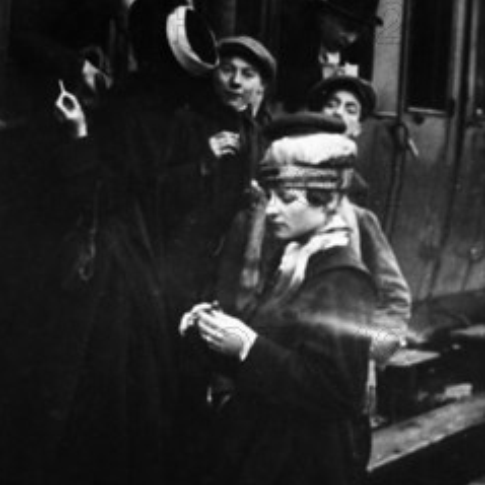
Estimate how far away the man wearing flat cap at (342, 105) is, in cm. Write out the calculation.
Opposite edges: (317, 83), (370, 117)
Physical size ≈ 26.3 cm
Size in pixels = √((370 - 317)² + (117 - 83)²) = 63 px
Focal length ≈ 1400 px
Depth = focal length × physical size / size in pixels = 1400 × 26.3 / 63 = 584.4 cm
